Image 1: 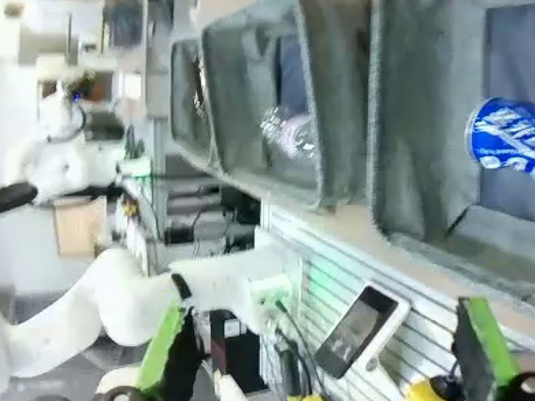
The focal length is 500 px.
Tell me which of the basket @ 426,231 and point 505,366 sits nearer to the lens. point 505,366
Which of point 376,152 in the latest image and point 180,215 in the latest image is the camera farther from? point 180,215 in the latest image
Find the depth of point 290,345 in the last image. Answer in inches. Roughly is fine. 39
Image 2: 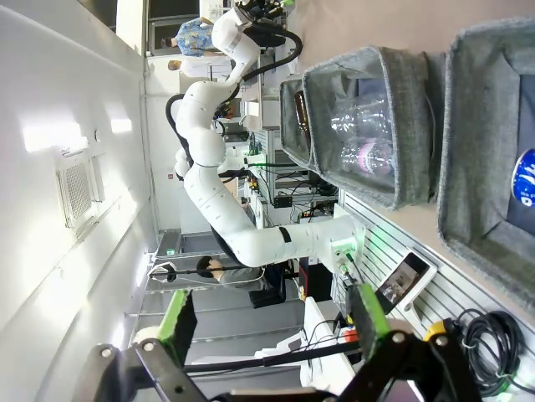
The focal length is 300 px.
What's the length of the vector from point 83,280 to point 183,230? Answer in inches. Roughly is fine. 140
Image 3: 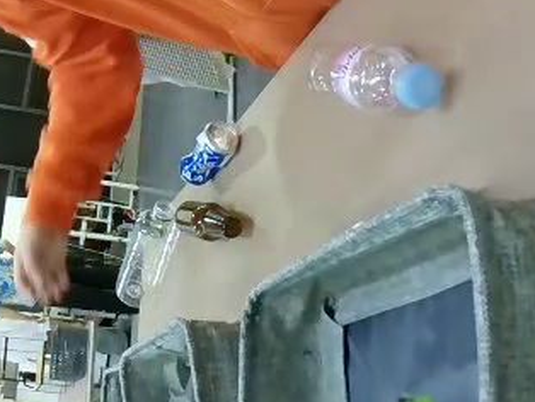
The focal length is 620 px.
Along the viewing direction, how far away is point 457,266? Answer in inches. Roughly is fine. 16
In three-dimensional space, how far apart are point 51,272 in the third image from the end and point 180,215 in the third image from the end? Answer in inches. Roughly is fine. 152
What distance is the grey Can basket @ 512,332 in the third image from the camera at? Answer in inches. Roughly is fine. 11
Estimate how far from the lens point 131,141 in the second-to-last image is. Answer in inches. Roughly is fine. 176
